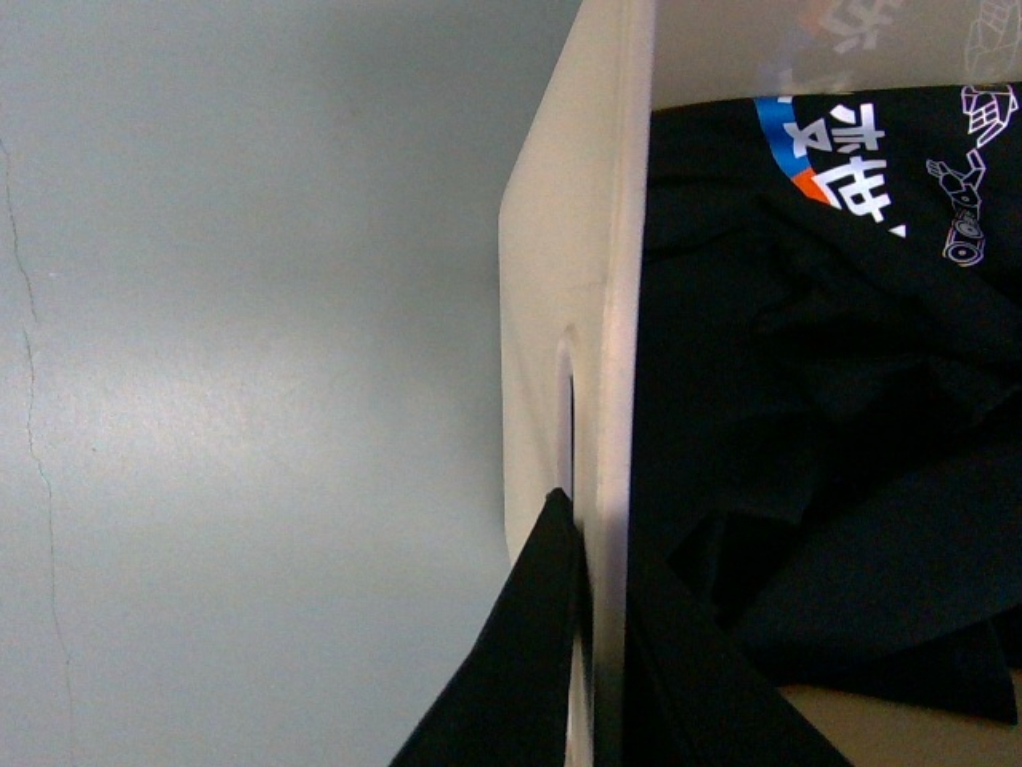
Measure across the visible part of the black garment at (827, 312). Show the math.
Physical size ≈ 23.1 cm
Opposite edges: (827, 96), (827, 683)
Apparent size = 683 − 96 = 587 px
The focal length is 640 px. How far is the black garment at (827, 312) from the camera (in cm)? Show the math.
Distance from the camera = focal length × physical size ÷ apparent size = 640 × 23.1 ÷ 587 = 25.2 cm
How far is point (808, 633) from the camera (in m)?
0.245
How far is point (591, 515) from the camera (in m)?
0.079
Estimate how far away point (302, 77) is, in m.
0.266
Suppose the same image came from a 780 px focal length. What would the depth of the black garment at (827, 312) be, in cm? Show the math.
Distance from the camera = focal length × physical size ÷ apparent size = 780 × 23.1 ÷ 587 = 30.7 cm
